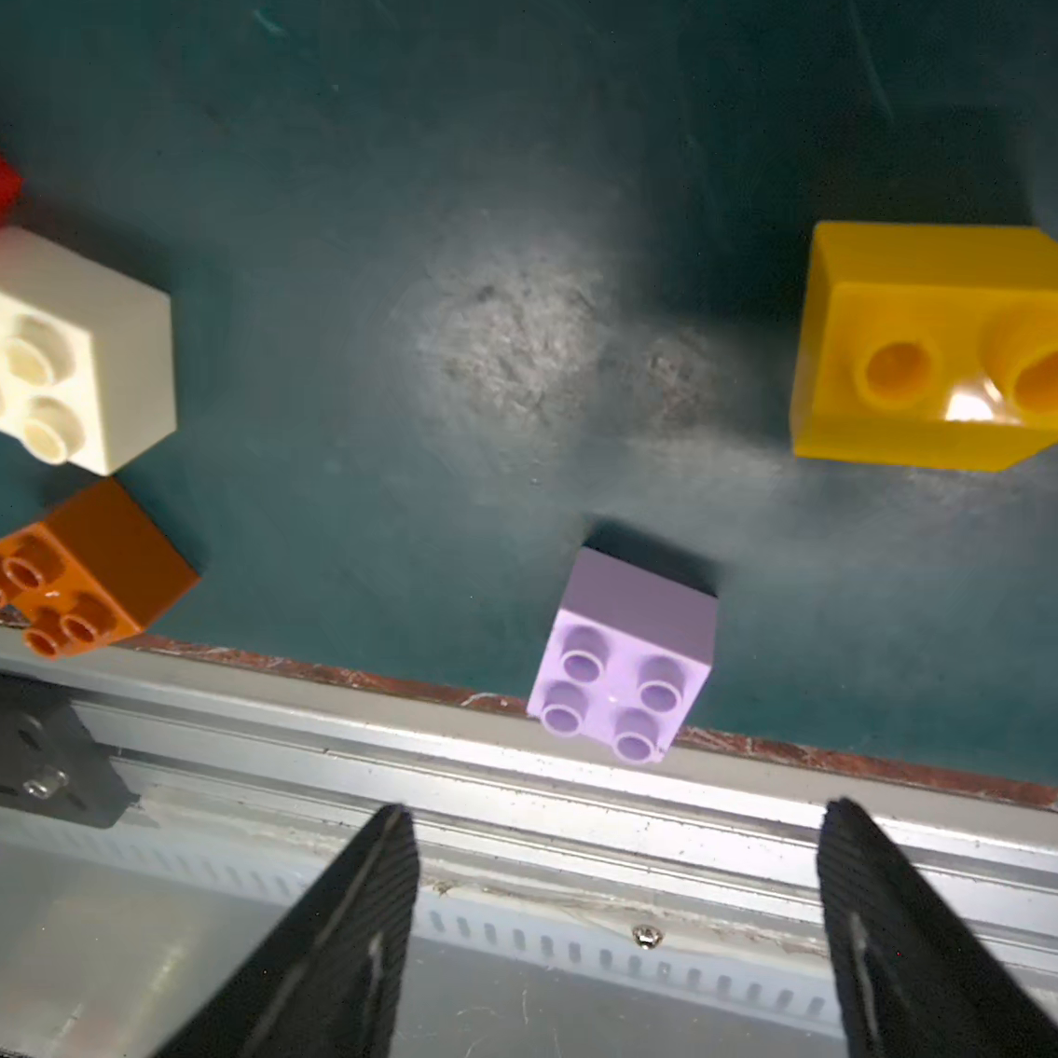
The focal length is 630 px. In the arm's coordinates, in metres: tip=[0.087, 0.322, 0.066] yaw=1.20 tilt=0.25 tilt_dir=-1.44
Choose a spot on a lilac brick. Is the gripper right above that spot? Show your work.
Lilac brick: at (626, 655)
Where the gripper would land: (642, 663)
Error right in the picture ≈ -0.004 m
Error up in the picture ≈ 0.001 m
Picture right, in the arm's axes = (cos(yaw), sin(yaw)) = (cos(1.20), sin(1.20)) = (0.362, 0.932)
Picture up, in the arm's axes = (-sin(yaw), cos(yaw)) = (-0.932, 0.362)
Move = error right * picture right + error up * picture up = -0.004 * (0.362, 0.932) + 0.001 * (-0.932, 0.362) = (-0.002, -0.003) m
New position = tip + move = (0.087, 0.322) + (-0.002, -0.003) = (0.085, 0.319) m
Distance to move = sqrt((-0.002)^2 + (-0.003)^2) = 0.004 m
Lined up (within 0.02 m)? 0.004 < 0.02, so yes
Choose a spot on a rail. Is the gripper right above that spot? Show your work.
Rail: at (952, 868)
Where the gripper would land: (642, 663)
Error right in the picture ≈ 0.085 m
Error up in the picture ≈ -0.084 m
Picture right, in the arm's axes = (cos(yaw), sin(yaw)) = (cos(1.20), sin(1.20)) = (0.362, 0.932)
Picture up, in the arm's axes = (-sin(yaw), cos(yaw)) = (-0.932, 0.362)
Move = error right * picture right + error up * picture up = 0.085 * (0.362, 0.932) + (-0.084) * (-0.932, 0.362) = (0.109, 0.049) m
New position = tip + move = (0.087, 0.322) + (0.109, 0.049) = (0.196, 0.371) m
Distance to move = sqrt(0.109^2 + 0.049^2) = 0.120 m
Lined up (within 0.02 m)? 0.120 >= 0.02, so no
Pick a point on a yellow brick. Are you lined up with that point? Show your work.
Yellow brick: at (952, 347)
Where the gripper would land: (642, 663)
Error right in the picture ≈ 0.036 m
Error up in the picture ≈ 0.067 m
Picture right, in the arm's axes = (cos(yaw), sin(yaw)) = (cos(1.20), sin(1.20)) = (0.362, 0.932)
Picture up, in the arm's axes = (-sin(yaw), cos(yaw)) = (-0.932, 0.362)
Move = error right * picture right + error up * picture up = 0.036 * (0.362, 0.932) + 0.067 * (-0.932, 0.362) = (-0.049, 0.058) m
New position = tip + move = (0.087, 0.322) + (-0.049, 0.058) = (0.038, 0.380) m
Distance to move = sqrt((-0.049)^2 + 0.058^2) = 0.076 m
Lined up (within 0.02 m)? 0.076 >= 0.02, so no
